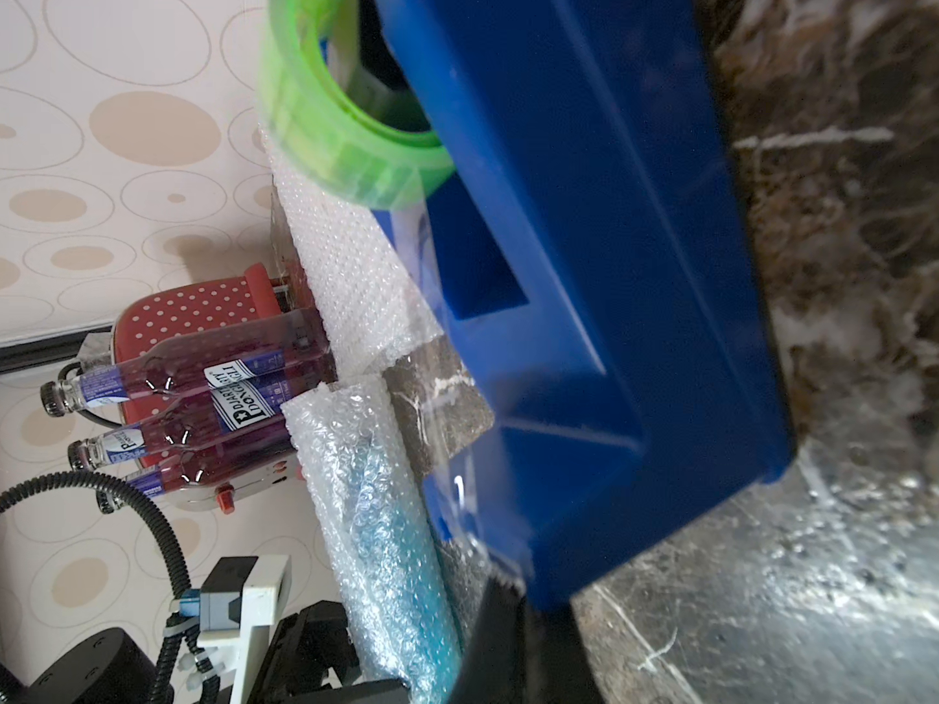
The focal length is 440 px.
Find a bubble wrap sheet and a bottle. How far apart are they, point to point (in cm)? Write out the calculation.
Bubble wrap sheet: at (343, 430), depth ≈ 28.8 cm
Bottle: at (201, 421), depth ≈ 42.1 cm
Offset across the image ≈ 19.5 cm
Depth offset = 42.1 - 28.8 = 13.3 cm
Total distance = √(offset across the image² + depth offset²) = √(19.5² + 13.3²) = 23.6 cm
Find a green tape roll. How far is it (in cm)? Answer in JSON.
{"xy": [374, 164], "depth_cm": 8.0}
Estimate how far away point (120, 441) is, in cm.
38.7
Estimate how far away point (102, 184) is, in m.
0.483
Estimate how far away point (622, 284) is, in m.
0.073
